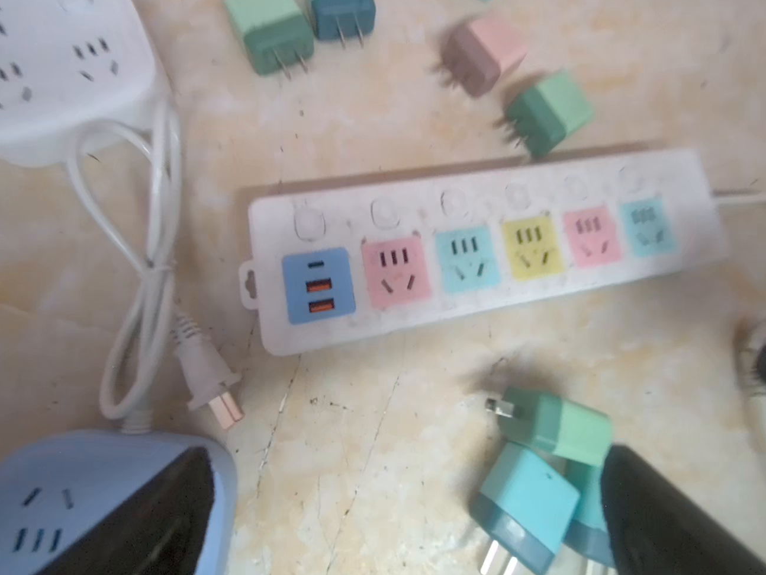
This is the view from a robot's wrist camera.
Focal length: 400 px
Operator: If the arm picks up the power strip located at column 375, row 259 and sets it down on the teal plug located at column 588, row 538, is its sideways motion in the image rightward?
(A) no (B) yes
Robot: B
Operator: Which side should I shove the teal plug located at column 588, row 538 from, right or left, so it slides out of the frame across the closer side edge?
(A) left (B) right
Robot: A
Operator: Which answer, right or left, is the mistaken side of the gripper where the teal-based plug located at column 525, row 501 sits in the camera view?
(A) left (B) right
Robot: A
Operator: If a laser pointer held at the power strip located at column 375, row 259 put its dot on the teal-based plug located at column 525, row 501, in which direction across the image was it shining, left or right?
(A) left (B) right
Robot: B
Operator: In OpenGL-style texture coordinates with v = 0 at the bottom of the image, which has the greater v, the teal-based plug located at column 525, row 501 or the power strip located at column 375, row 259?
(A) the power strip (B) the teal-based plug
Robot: A
